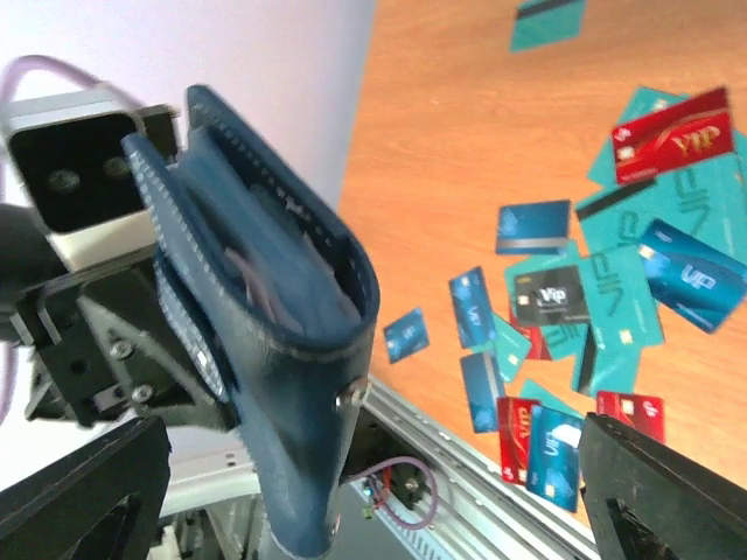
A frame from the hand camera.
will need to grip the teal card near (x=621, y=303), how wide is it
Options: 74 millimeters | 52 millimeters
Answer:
52 millimeters
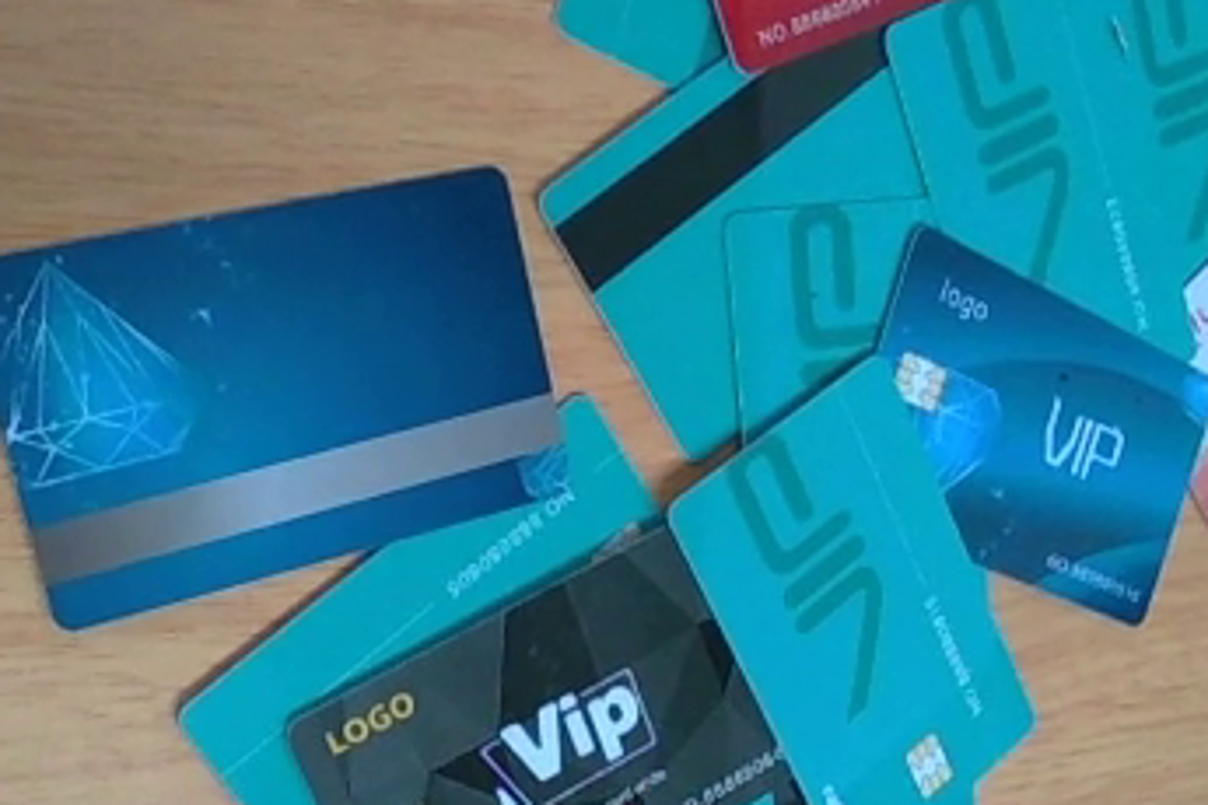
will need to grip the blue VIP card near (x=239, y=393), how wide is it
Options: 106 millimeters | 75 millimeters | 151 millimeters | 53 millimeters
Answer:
53 millimeters
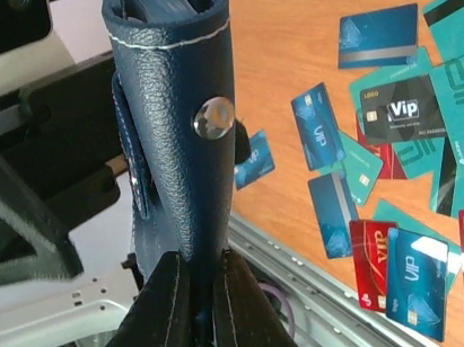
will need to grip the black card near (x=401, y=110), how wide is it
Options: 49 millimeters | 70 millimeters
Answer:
70 millimeters
